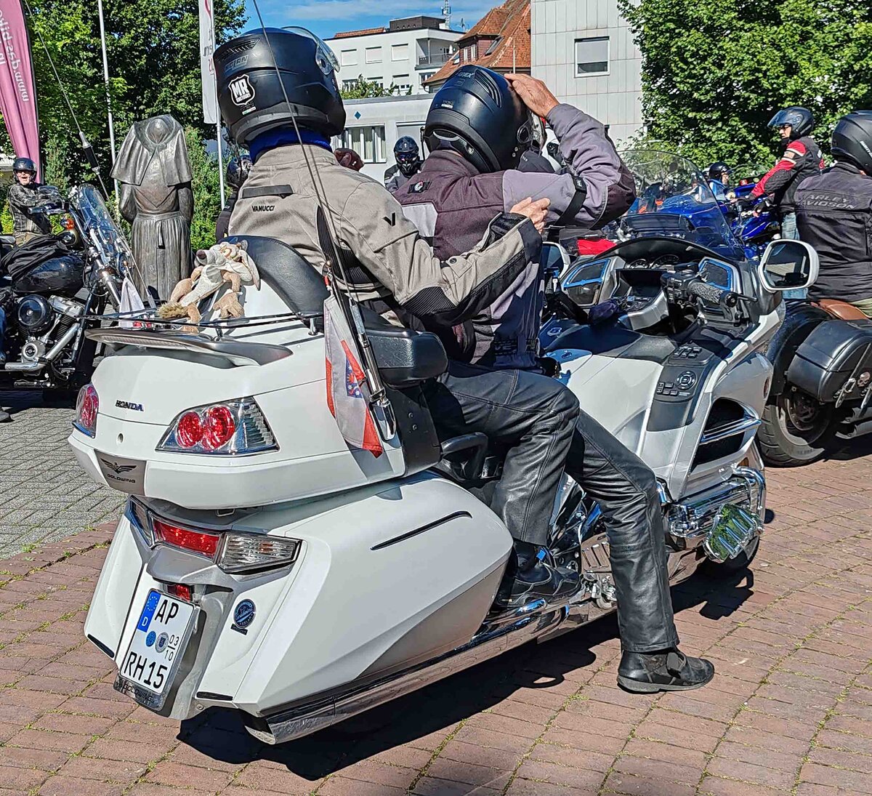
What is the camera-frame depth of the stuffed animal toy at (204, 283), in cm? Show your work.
Edge pixels: (245, 243), (184, 331)
Actual size across the line of sight ≈ 30.5 cm
Size in the image = √((245 − 184)² + (331 − 243)²) = 107 px
Focal length ≈ 1040 px
Distance from the camera = focal length × actual size ÷ size in the image = 1040 × 30.5 ÷ 107 = 296.4 cm
